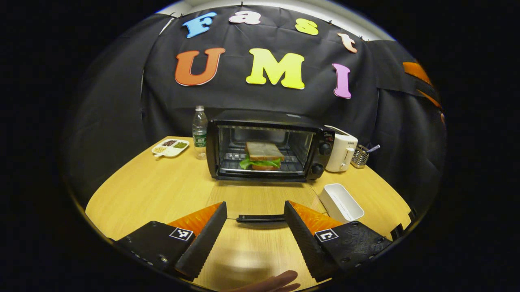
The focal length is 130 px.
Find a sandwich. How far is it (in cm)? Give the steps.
Pixel: (264, 156)
Edges: (246, 155), (284, 156)
Apparent size = √((284 - 246)² + (156 - 155)²) = 38 px
Physical size ≈ 10.4 cm
Depth = focal length × physical size / apparent size = 130 × 10.4 / 38 = 35.6 cm
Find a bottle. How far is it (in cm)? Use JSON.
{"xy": [199, 127], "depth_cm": 40.6}
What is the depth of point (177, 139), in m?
0.55
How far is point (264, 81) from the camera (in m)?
0.61
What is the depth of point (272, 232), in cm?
21.1
